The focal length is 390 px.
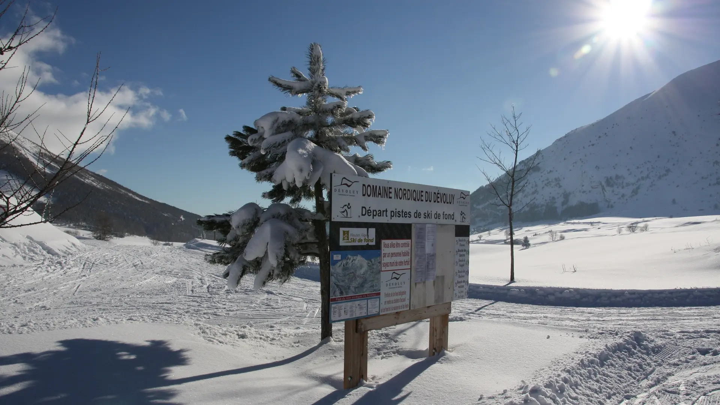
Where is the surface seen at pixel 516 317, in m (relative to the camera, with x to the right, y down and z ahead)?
(4.16, 3.03, 10.36)

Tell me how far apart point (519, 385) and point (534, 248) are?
1063 inches

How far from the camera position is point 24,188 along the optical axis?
11.4 feet

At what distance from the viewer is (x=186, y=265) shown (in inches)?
883

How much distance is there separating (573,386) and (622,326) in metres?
4.26

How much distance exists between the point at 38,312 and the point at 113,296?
9.05 ft

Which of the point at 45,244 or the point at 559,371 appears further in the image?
the point at 45,244

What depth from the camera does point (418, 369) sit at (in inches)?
248

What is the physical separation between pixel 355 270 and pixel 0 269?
808 inches

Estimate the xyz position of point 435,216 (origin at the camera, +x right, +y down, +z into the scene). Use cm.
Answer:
(137, 26, 704)

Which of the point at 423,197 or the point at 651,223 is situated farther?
the point at 651,223

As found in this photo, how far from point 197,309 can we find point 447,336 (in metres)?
8.01

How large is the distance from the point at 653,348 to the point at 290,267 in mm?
6923

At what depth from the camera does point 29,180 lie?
346cm

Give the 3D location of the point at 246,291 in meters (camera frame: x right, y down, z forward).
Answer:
(-4.32, 3.37, 14.86)

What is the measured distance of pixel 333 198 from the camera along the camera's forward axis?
5320mm

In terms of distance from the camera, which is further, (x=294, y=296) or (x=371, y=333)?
(x=294, y=296)

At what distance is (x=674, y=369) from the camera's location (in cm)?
624

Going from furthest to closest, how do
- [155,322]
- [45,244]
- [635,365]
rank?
[45,244], [155,322], [635,365]

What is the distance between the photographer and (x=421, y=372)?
611 cm

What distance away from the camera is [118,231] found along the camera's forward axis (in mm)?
72625

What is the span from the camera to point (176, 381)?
5.46 metres

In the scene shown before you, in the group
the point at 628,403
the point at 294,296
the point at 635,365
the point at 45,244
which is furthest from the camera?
the point at 45,244
